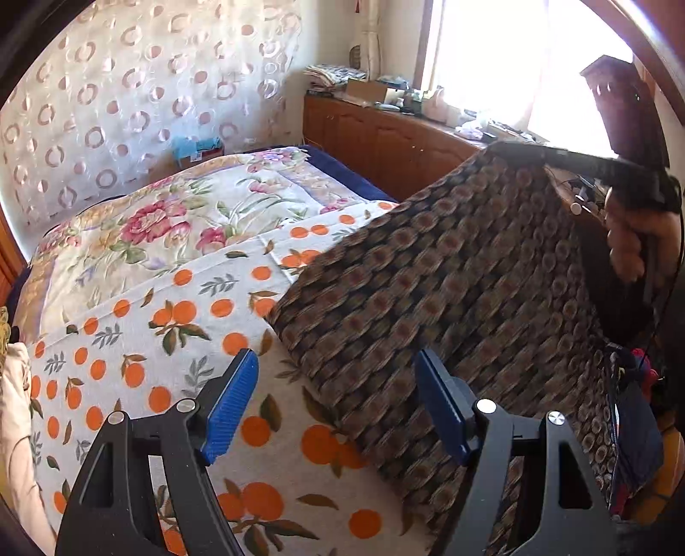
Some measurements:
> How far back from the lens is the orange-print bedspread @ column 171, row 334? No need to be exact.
18 cm
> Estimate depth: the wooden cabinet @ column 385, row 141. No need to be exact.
132 cm
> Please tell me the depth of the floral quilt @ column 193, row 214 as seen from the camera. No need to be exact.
74 cm
